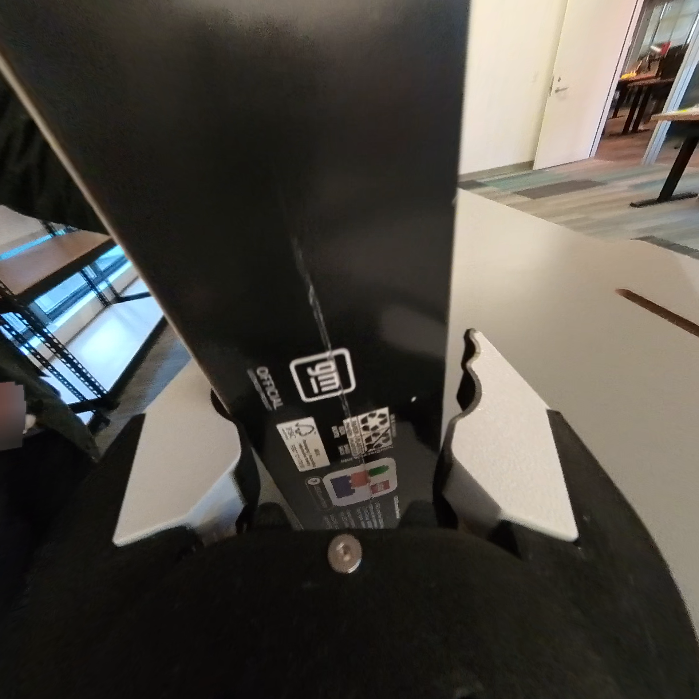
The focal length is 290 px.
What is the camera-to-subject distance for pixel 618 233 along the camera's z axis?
2309 mm

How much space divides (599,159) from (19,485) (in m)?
6.36

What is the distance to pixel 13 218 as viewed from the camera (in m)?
1.90

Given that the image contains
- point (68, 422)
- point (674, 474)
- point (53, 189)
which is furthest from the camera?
point (68, 422)

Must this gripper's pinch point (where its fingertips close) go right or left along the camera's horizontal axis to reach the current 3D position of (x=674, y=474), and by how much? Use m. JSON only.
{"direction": "right", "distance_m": 0.268}

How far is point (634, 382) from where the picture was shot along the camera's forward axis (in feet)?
1.03

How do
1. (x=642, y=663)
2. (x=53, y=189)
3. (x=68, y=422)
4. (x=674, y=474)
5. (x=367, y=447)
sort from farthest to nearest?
(x=68, y=422), (x=53, y=189), (x=674, y=474), (x=367, y=447), (x=642, y=663)

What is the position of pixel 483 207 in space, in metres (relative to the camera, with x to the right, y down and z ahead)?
(0.452, -0.479, 0.991)

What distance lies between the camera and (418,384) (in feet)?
0.28

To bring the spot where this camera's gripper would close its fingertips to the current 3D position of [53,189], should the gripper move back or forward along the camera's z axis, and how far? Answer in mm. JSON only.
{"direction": "forward", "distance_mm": 131}

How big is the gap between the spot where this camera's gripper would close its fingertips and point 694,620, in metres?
0.28

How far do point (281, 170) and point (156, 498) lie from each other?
70 mm

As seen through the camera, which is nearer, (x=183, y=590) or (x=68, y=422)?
(x=183, y=590)

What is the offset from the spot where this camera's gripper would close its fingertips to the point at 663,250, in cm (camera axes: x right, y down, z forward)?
(56.0, -16.2, 36.8)

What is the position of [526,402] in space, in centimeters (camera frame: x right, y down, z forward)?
(5.2, 1.5, 8.6)

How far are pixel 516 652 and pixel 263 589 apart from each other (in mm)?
37

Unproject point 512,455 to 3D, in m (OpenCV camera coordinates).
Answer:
(0.039, 0.026, 0.071)

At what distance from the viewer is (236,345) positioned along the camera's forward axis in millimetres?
69

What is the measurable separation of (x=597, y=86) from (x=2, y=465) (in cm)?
619.0

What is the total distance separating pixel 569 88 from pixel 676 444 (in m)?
5.58

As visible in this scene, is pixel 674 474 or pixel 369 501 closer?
pixel 369 501

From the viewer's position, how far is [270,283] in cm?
6.2

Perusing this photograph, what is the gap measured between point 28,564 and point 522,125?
5.79 m

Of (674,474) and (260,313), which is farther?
(674,474)

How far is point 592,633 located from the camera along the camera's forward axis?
0.144 ft

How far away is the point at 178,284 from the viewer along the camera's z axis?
0.06 meters

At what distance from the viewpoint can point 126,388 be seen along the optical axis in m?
1.66
